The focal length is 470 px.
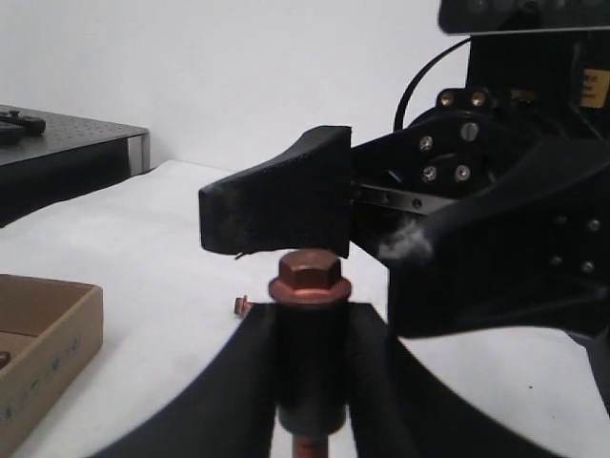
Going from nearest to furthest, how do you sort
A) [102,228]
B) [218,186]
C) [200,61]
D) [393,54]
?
[218,186], [102,228], [393,54], [200,61]

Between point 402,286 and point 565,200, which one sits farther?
point 565,200

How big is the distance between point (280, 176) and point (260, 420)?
9.9cm

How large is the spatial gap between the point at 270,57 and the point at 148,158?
12.16 inches

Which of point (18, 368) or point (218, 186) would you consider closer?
point (218, 186)

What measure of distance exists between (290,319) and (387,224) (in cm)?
9.8

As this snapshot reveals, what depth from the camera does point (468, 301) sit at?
0.114m

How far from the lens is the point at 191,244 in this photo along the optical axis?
545 millimetres

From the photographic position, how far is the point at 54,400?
0.295 m

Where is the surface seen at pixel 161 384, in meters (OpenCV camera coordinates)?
(-0.099, 0.120, 0.324)

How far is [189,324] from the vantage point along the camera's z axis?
0.394m

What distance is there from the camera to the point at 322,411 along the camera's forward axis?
10.9 cm

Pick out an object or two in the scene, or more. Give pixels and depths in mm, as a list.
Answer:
- copper bolt (310, 277): 107 mm
- black sleeve (310, 366): 106 mm

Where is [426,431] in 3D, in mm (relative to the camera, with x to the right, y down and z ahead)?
(16, 30, 65)

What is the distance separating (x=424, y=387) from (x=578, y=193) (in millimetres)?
72

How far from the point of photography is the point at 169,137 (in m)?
0.882

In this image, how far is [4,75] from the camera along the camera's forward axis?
937 mm

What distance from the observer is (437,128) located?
0.176m
